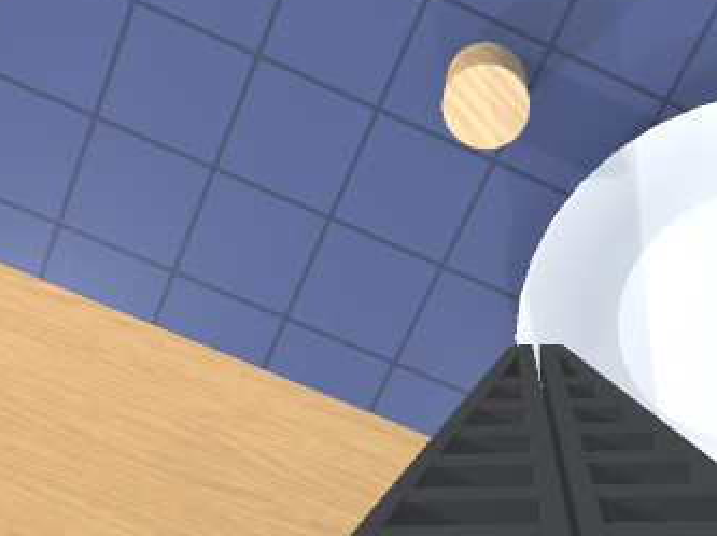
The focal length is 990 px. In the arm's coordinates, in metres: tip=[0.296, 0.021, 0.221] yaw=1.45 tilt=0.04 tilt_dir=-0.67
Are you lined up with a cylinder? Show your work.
Cylinder: at (485, 95)
Going straight down, the gripper lands at: (503, 39)
Offset right in the picture ≈ -0.008 m
Offset up in the picture ≈ -0.014 m
Picture right, in the arm's axes = (cos(yaw), sin(yaw)) = (cos(1.45), sin(1.45)) = (0.121, 0.993)
Picture up, in the arm's axes = (-sin(yaw), cos(yaw)) = (-0.993, 0.121)
Move = offset right · picture right + offset up · picture up = -0.008 · (0.121, 0.993) + (-0.014) · (-0.993, 0.121) = (0.013, -0.010) m
Target = tip + move = (0.296, 0.021) + (0.013, -0.010) = (0.309, 0.011) m
Length of the move = √(0.013² + (-0.010)²) = 0.016 m
Lined up (within 0.02 m)? 0.016 < 0.02, so yes
